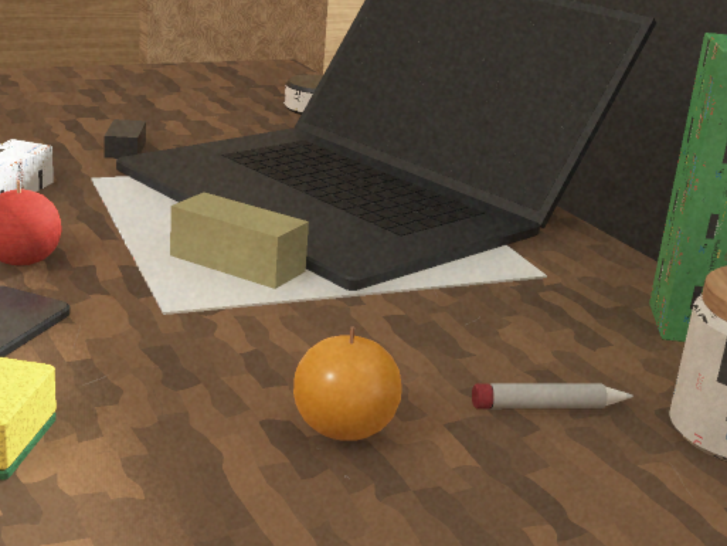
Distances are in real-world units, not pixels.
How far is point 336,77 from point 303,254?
1.327 feet

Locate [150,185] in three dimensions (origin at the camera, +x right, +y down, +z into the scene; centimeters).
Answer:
(-20.5, -8.5, 104.9)

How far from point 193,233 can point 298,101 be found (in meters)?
0.493

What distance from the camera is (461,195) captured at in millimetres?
1072

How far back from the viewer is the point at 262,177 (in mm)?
1071

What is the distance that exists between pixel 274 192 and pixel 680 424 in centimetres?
47.5

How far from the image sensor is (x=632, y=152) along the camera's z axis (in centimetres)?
142.9

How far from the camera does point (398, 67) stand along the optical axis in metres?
1.186

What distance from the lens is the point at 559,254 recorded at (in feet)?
3.230

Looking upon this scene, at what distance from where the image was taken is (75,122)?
1.243 m

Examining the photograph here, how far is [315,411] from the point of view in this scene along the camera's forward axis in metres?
0.642

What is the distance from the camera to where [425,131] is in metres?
1.132

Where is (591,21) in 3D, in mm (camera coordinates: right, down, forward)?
(219, -242, 1062)

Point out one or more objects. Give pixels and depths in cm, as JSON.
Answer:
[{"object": "block", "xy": [125, 138], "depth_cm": 112.7}, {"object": "marker", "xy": [544, 396], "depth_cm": 71.5}, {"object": "laptop", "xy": [425, 126], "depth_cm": 113.4}]
